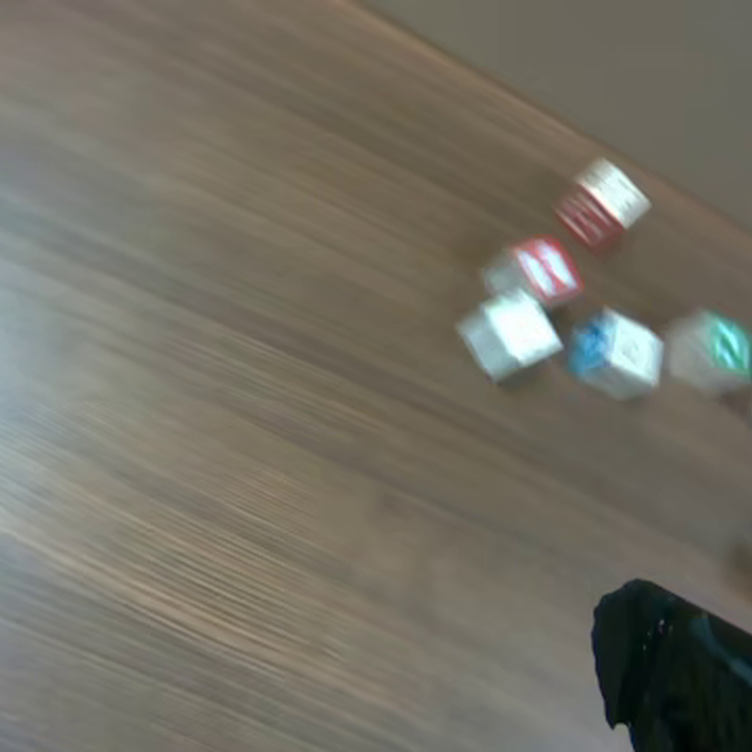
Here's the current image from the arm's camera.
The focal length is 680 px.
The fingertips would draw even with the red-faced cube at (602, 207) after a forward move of 12.7 inches.
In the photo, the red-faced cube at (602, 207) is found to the right of the gripper.
